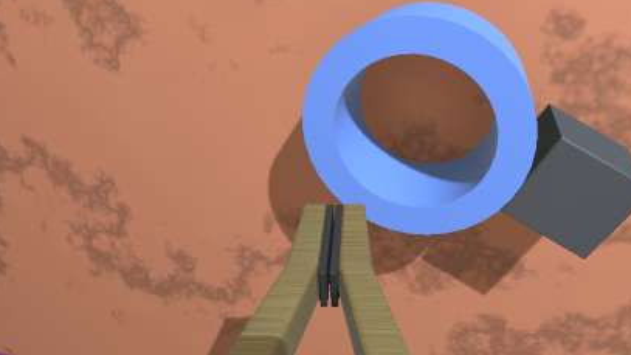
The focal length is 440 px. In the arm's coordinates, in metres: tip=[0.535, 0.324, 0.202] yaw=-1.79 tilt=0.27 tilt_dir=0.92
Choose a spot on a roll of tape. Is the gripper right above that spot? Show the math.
Roll of tape: at (396, 177)
Going straight down, the gripper lands at: (400, 105)
Error right in the picture ~ 0.003 m
Error up in the picture ~ -0.034 m
Picture right, in the arm's axes = (cos(yaw), sin(yaw)) = (cos(-1.79), sin(-1.79)) = (-0.217, -0.976)
Picture up, in the arm's axes = (-sin(yaw), cos(yaw)) = (0.976, -0.217)
Move = error right * picture right + error up * picture up = 0.003 * (-0.217, -0.976) + (-0.034) * (0.976, -0.217) = (-0.034, 0.004) m
Goal = tip + move = (0.535, 0.324) + (-0.034, 0.004) = (0.501, 0.328) m
Length of the move = sqrt((-0.034)**2 + 0.004**2) = 0.034 m
Lined up (within 0.02 m)? 0.034 >= 0.02, so no
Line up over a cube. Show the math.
Cube: at (577, 185)
Going straight down, the gripper lands at: (400, 105)
Error right in the picture ~ 0.088 m
Error up in the picture ~ -0.013 m
Picture right, in the arm's axes = (cos(yaw), sin(yaw)) = (cos(-1.79), sin(-1.79)) = (-0.217, -0.976)
Picture up, in the arm's axes = (-sin(yaw), cos(yaw)) = (0.976, -0.217)
Move = error right * picture right + error up * picture up = 0.088 * (-0.217, -0.976) + (-0.013) * (0.976, -0.217) = (-0.032, -0.083) m
Goal = tip + move = (0.535, 0.324) + (-0.032, -0.083) = (0.503, 0.241) m
Length of the move = sqrt((-0.032)**2 + (-0.083)**2) = 0.089 m
Lined up already (within 0.02 m)? 0.089 >= 0.02, so no
